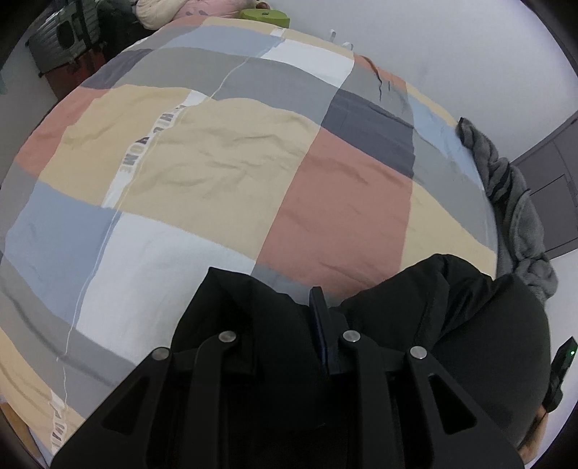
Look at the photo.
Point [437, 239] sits 30.8 centimetres from the camera.
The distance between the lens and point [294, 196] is 26.7 centimetres.
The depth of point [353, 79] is 38.4 centimetres.
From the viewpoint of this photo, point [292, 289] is 23.6 centimetres away.
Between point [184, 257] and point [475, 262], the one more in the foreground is point [184, 257].
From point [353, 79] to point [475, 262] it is 46.3 centimetres.
